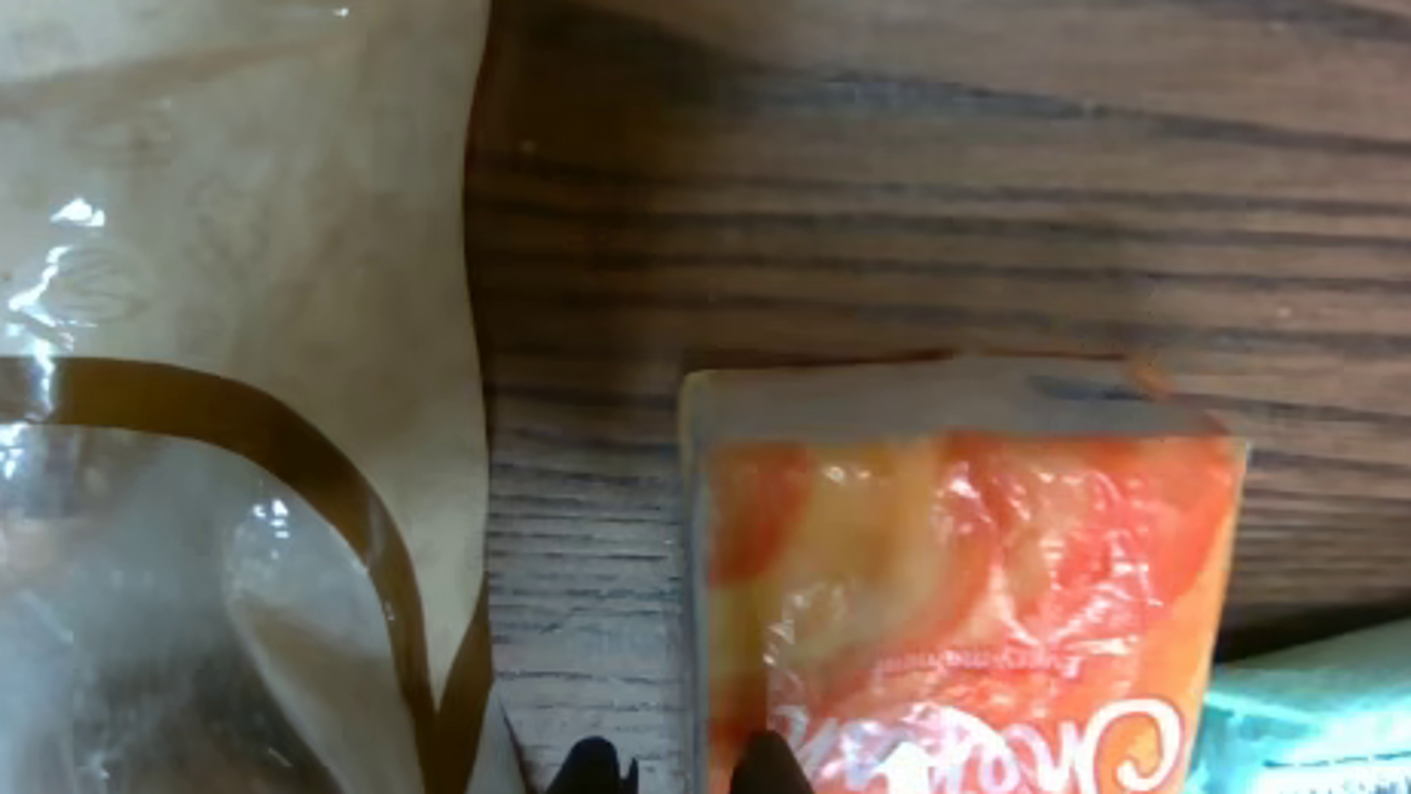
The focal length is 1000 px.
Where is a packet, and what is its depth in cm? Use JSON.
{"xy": [969, 511], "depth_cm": 9.3}
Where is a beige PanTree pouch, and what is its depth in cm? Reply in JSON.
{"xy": [87, 410], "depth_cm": 8.7}
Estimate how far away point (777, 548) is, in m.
0.094
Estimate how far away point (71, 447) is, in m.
0.089
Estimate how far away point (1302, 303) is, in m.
0.110
